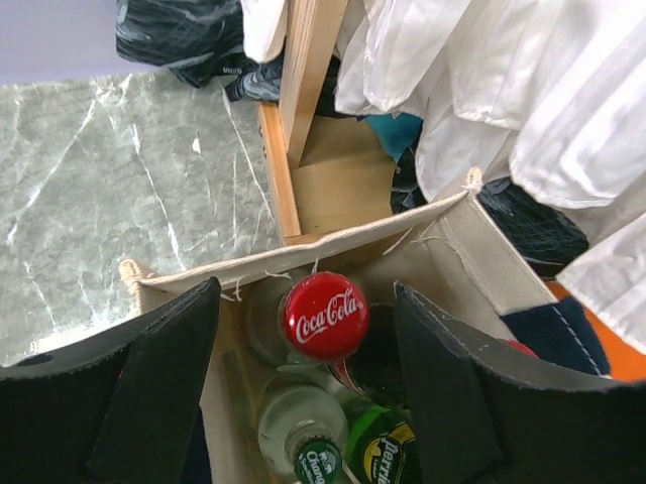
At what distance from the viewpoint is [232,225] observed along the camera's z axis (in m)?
0.40

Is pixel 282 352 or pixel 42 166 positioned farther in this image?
pixel 42 166

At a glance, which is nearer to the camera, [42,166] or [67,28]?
[67,28]

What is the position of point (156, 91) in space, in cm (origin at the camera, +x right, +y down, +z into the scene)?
(-17.4, -16.2, 41.3)

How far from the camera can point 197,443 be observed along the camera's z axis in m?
0.15

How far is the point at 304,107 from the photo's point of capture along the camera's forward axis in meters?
0.30

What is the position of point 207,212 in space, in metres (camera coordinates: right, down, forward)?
(-0.116, -0.033, 0.401)

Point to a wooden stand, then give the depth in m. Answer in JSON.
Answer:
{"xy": [314, 61], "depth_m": 0.243}

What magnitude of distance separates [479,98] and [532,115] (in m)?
0.03

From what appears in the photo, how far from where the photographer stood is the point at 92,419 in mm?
66

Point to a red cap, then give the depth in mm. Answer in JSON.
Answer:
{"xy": [305, 294], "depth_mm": 119}

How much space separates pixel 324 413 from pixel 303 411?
1.4 centimetres

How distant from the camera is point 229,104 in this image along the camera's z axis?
42.5 cm

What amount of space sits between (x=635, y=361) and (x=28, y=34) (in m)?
0.67

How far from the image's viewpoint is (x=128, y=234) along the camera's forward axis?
0.38 metres

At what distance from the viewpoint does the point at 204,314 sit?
0.421 ft

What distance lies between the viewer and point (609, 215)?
0.23 metres

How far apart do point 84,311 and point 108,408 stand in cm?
34.6

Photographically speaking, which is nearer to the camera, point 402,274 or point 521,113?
point 521,113
